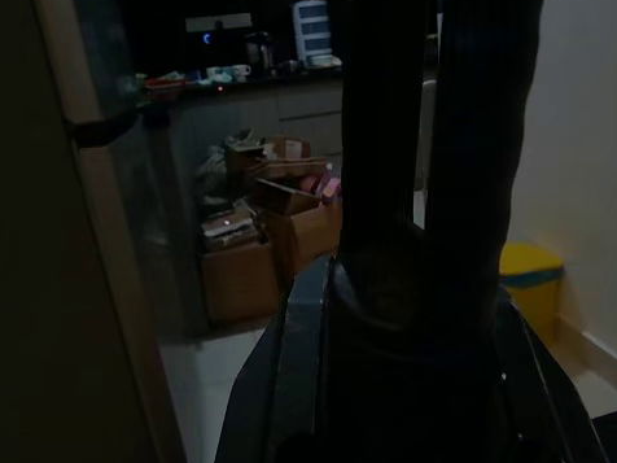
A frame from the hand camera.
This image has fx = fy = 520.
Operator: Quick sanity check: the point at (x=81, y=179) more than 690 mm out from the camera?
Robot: yep
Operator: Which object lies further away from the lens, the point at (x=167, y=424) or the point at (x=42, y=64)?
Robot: point at (x=167, y=424)
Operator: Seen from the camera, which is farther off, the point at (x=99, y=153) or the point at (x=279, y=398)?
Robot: point at (x=99, y=153)
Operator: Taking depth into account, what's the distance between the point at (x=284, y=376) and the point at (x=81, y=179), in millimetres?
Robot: 903
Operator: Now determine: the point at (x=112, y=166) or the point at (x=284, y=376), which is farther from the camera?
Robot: point at (x=112, y=166)
